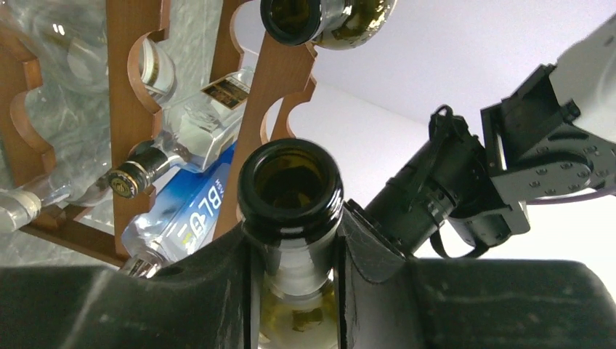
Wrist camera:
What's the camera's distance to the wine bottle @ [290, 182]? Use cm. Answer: 10.7 cm
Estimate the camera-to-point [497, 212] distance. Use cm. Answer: 27.3 cm
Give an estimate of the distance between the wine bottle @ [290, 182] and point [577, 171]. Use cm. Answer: 20.6 cm
